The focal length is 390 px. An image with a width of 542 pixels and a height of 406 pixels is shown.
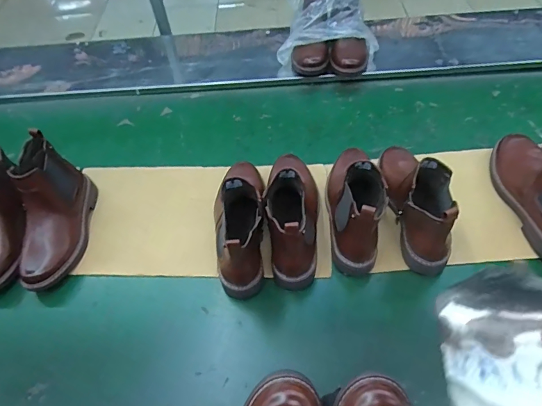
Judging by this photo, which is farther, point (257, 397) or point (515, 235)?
point (515, 235)

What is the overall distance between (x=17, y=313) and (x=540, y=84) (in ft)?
3.94

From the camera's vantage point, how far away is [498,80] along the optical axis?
929mm

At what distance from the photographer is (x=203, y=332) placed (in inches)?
24.68

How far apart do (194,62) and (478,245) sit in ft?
2.69

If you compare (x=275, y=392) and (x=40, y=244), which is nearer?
(x=275, y=392)

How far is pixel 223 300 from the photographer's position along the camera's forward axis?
0.65 m

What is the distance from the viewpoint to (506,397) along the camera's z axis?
198 millimetres

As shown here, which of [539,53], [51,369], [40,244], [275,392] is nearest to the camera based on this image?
[275,392]

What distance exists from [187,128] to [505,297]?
2.677ft

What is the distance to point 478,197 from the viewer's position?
0.76 meters

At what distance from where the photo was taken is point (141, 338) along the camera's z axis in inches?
24.66

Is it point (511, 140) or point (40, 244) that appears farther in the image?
point (511, 140)

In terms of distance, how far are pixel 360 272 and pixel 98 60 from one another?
98.4 cm

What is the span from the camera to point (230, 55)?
1064 millimetres

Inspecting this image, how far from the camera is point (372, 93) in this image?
94.3cm

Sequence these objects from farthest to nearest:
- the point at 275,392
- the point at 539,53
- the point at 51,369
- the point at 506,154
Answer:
1. the point at 539,53
2. the point at 506,154
3. the point at 51,369
4. the point at 275,392

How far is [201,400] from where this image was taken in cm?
57.8

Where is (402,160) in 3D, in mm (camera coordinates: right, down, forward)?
(254, -82, 758)

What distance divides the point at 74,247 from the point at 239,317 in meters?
0.33

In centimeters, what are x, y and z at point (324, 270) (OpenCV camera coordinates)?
(9.2, 11.4, 67.0)

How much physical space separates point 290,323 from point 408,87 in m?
0.64

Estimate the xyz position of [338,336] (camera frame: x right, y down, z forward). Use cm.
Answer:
(10.7, 21.3, 62.4)
